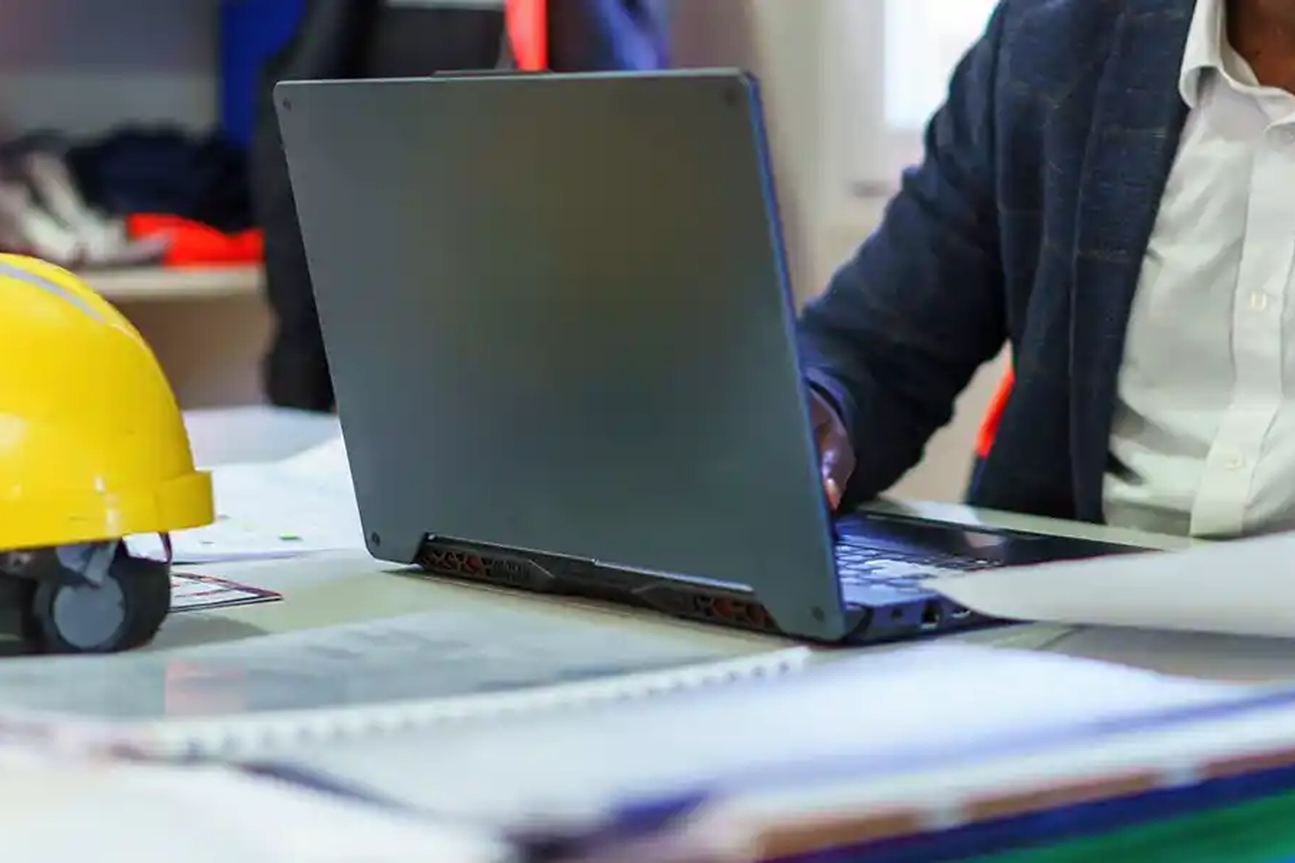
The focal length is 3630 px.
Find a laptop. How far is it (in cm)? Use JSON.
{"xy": [593, 353], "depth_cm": 149.2}
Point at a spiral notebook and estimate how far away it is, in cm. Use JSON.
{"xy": [278, 688], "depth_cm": 131.8}
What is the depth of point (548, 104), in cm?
145.5
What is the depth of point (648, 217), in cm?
142.7
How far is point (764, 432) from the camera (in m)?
1.433
